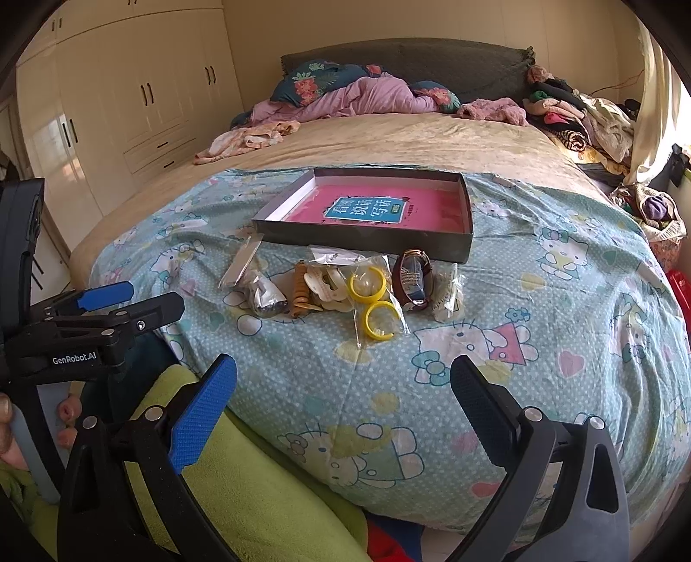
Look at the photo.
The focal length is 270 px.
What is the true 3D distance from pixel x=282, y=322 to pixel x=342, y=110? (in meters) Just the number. 1.574
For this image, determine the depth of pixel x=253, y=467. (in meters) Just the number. 0.195
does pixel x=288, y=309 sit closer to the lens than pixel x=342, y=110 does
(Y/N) Y
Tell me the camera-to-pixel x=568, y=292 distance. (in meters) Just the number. 0.232
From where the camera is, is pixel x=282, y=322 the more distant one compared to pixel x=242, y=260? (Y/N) N
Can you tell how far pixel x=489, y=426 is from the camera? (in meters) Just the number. 0.070
